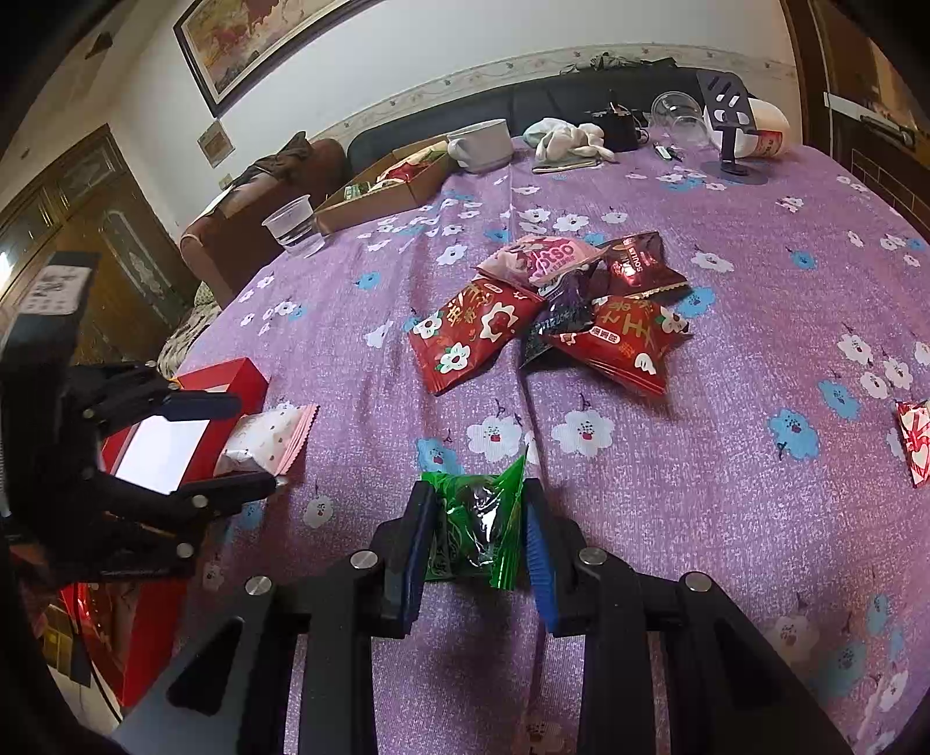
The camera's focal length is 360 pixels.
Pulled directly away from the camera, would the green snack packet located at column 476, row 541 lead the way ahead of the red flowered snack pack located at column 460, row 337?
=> no
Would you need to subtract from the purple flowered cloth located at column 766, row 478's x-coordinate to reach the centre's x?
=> yes
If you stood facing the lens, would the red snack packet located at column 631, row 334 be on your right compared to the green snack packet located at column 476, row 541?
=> no
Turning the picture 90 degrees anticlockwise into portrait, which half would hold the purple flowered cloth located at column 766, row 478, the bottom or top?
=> top
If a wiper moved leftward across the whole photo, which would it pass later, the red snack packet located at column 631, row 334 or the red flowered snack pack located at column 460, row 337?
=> the red flowered snack pack
